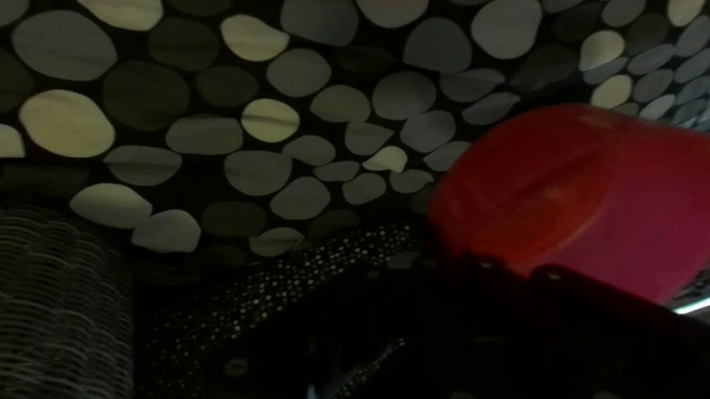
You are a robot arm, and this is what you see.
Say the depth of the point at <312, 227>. Estimated at 39 centimeters.
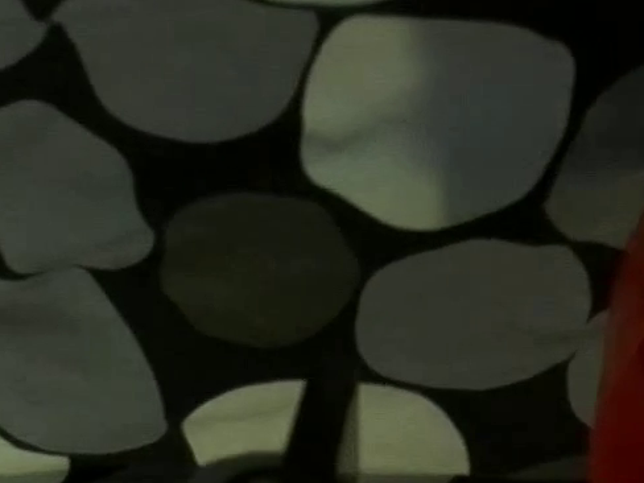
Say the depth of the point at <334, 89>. Estimated at 19 centimeters.
